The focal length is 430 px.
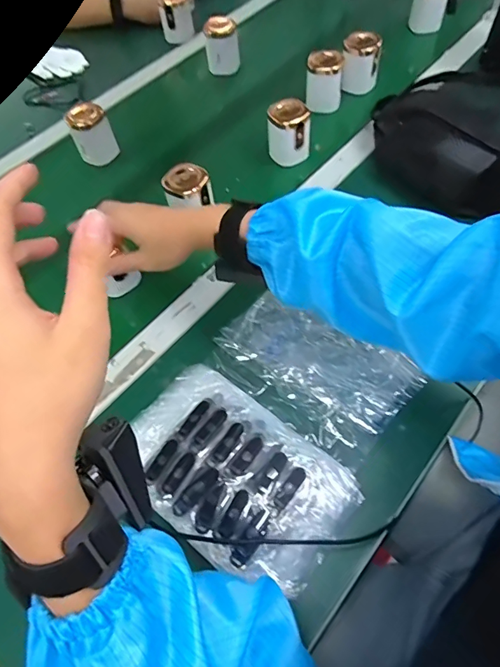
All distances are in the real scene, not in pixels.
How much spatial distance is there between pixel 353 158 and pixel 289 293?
1.163 feet

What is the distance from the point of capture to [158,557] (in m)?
0.24

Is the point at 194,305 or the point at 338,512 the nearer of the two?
the point at 338,512

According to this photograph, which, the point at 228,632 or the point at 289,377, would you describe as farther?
the point at 289,377

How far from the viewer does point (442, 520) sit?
1.647 ft

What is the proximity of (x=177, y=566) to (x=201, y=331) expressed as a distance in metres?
0.30

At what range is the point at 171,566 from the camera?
0.24 m

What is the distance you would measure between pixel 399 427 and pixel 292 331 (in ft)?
0.51

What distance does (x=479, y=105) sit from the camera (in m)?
0.63

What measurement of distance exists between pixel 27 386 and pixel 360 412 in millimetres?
330

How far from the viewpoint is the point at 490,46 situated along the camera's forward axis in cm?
72.0

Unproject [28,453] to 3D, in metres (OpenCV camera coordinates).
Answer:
(-0.098, 0.053, 0.189)

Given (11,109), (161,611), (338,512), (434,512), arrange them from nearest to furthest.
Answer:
(161,611), (338,512), (434,512), (11,109)

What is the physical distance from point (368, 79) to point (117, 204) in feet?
1.70

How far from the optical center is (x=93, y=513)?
0.698 feet

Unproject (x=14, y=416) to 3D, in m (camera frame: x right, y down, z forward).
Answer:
(-0.104, 0.037, 0.189)

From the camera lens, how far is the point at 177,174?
55.0cm

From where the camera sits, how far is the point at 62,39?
0.95 m

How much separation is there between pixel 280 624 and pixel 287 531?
7.6cm

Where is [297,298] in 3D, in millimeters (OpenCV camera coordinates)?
(44, -32, 393)

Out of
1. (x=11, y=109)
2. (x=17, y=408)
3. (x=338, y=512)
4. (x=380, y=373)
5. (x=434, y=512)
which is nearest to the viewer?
(x=17, y=408)

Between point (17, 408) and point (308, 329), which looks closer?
point (17, 408)

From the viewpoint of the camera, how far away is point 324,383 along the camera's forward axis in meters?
0.46
